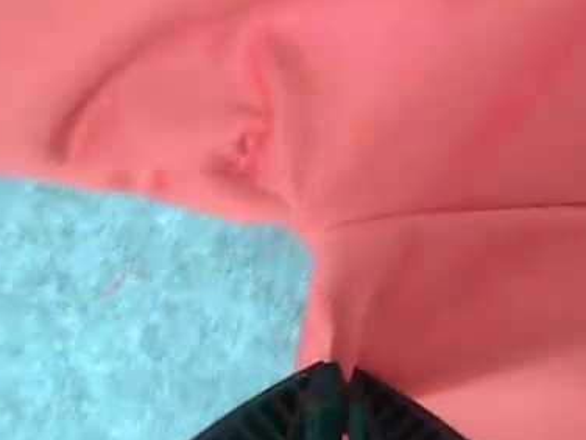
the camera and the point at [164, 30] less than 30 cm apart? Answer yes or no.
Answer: yes
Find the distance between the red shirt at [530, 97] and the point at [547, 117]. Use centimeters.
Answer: 0.5 cm
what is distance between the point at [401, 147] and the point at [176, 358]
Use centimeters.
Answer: 7.7 cm
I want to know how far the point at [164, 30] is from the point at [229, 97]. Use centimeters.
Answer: 1.6 cm
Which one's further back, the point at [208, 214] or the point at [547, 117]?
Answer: the point at [208, 214]
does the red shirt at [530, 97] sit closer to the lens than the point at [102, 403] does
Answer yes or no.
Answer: yes
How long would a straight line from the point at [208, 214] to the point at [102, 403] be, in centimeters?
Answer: 6.1 cm
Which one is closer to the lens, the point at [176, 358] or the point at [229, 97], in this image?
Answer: the point at [229, 97]
